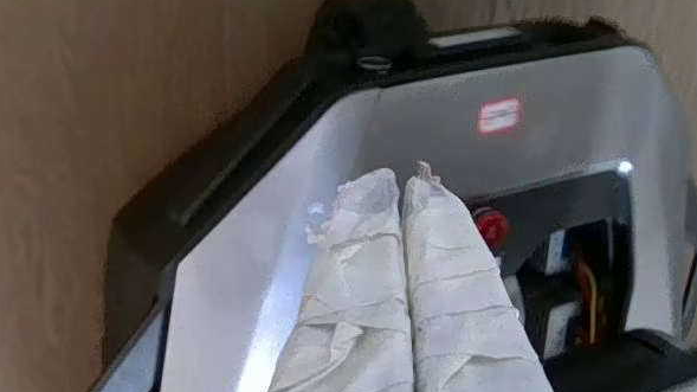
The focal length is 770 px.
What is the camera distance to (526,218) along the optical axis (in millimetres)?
602

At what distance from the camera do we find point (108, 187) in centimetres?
67.9

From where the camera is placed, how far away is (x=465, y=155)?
0.557 meters

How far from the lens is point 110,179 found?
678 millimetres

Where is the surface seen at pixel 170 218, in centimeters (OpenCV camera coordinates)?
(-13.3, 1.7, 57.1)

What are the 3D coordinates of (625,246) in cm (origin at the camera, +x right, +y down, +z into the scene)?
(23.2, 4.4, 66.1)

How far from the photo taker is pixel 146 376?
0.539 m

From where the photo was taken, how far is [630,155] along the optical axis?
0.625 m

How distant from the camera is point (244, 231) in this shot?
501mm

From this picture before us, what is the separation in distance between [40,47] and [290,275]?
0.934 ft

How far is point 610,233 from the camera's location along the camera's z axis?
654 mm

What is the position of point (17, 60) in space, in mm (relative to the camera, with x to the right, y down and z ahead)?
(-262, -106, 606)

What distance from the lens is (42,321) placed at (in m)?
0.692

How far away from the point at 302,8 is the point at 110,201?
0.810 feet

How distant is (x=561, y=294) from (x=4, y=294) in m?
0.482
